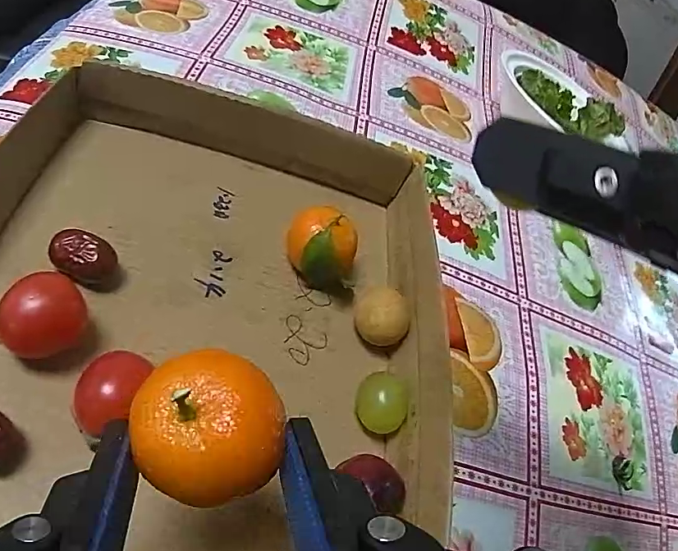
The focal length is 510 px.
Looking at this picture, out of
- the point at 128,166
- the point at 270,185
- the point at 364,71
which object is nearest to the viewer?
the point at 128,166

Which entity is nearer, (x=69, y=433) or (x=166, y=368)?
(x=166, y=368)

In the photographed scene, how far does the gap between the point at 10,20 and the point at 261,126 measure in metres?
1.06

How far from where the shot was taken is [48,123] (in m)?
0.22

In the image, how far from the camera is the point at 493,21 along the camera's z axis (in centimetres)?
51.1

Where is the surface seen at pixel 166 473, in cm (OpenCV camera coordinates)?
(-3.5, 4.2, 9.6)

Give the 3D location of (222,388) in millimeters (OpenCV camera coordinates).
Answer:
(-24, 24, 104)

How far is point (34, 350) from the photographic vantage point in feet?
0.50

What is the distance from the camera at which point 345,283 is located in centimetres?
25.0

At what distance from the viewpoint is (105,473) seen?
3.38 inches

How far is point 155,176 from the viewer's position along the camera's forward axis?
0.25 m

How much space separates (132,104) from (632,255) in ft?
1.36

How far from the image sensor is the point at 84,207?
0.22 m

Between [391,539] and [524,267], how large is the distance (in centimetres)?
28.0

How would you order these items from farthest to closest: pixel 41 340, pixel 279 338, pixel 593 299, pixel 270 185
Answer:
pixel 593 299 → pixel 270 185 → pixel 279 338 → pixel 41 340

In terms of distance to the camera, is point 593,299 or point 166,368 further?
point 593,299

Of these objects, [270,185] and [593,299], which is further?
[593,299]

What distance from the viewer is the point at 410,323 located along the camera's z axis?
0.767 ft

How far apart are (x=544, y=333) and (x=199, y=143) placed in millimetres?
236

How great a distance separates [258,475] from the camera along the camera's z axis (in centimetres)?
10.3

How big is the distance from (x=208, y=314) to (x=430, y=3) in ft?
1.45

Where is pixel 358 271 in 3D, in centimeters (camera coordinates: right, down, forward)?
(1.0, -0.2, 26.1)

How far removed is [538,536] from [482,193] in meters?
0.23
